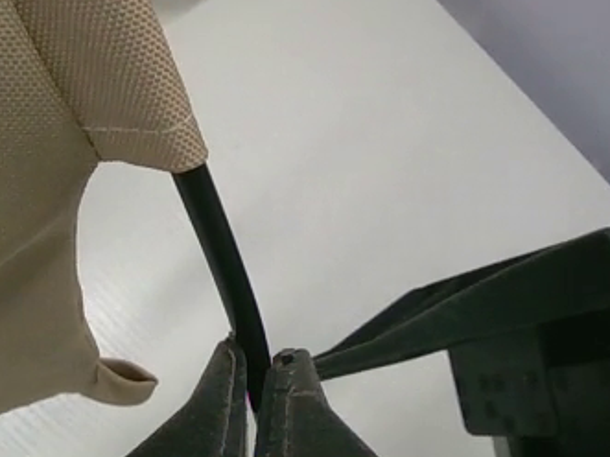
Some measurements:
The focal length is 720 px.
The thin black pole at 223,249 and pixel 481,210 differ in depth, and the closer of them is the thin black pole at 223,249.
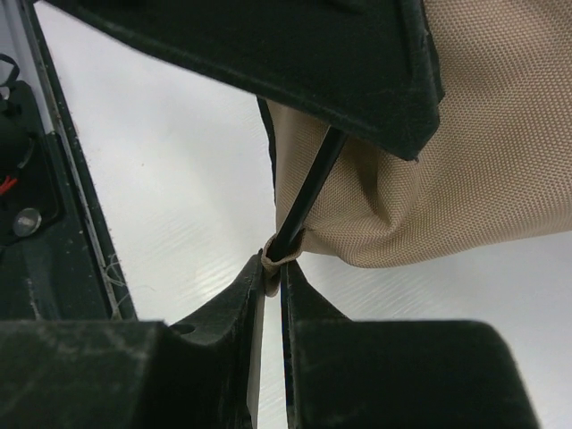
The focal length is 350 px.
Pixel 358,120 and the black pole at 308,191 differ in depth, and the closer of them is pixel 358,120.
